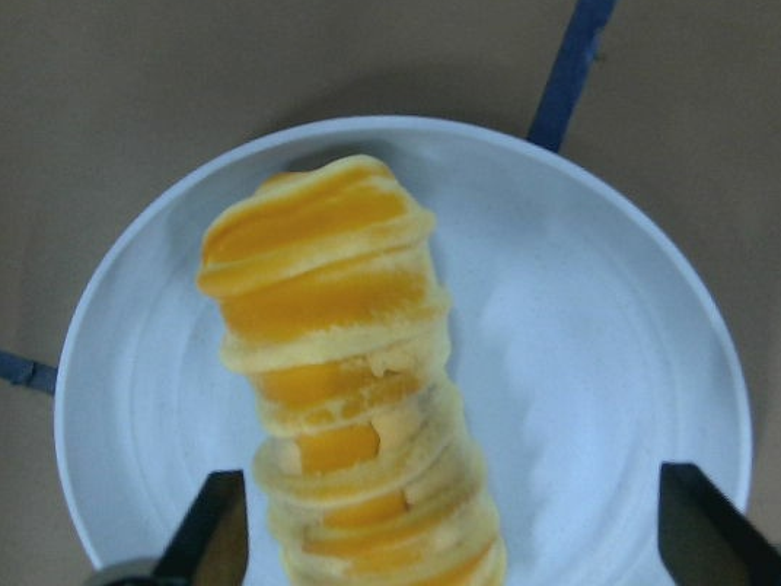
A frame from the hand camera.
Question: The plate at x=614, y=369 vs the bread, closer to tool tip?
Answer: The bread

